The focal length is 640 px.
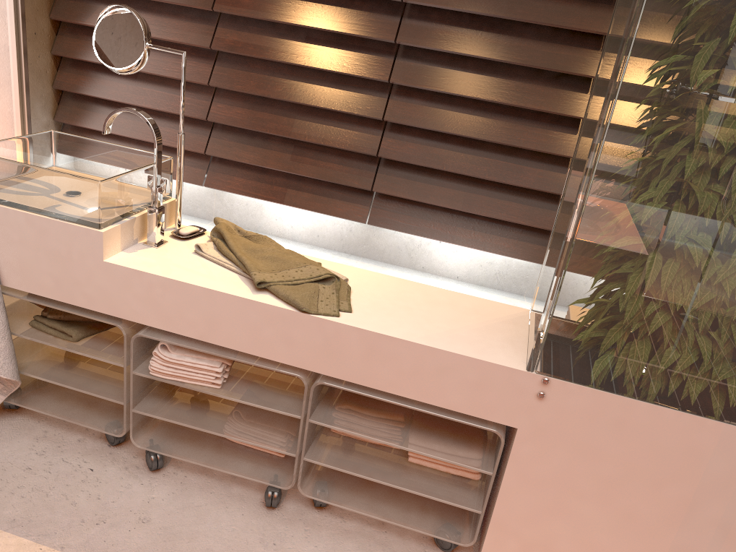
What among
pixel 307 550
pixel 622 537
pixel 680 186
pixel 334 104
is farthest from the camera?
pixel 334 104

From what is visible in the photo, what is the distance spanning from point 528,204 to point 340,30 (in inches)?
50.8

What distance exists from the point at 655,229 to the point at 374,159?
233cm

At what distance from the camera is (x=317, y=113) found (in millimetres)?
3438

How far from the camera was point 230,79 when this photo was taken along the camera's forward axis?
3.44m

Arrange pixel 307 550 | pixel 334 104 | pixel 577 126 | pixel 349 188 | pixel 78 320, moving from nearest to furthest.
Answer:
pixel 307 550 → pixel 78 320 → pixel 577 126 → pixel 334 104 → pixel 349 188

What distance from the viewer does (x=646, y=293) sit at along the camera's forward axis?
130 centimetres

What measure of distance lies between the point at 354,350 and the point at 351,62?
7.02 feet

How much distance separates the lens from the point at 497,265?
3.58 meters

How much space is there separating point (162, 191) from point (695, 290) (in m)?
1.30

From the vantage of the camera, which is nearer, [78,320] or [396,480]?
[396,480]

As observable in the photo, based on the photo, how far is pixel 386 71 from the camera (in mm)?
3215

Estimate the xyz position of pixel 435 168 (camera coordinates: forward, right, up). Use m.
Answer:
(3.31, 0.35, 0.55)

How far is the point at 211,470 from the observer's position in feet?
6.10

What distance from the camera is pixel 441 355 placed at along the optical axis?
1468 millimetres

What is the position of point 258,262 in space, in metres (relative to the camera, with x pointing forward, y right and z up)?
(1.69, -0.29, 0.04)

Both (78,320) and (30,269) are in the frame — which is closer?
(30,269)

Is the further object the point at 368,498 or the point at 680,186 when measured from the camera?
the point at 368,498

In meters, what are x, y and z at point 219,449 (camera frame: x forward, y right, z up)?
(1.84, -0.42, -0.50)

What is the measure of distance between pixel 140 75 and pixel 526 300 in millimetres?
2515

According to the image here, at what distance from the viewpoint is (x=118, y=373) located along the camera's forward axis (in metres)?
1.89

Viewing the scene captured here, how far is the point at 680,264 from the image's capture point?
126cm

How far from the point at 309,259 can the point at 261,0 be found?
2012mm
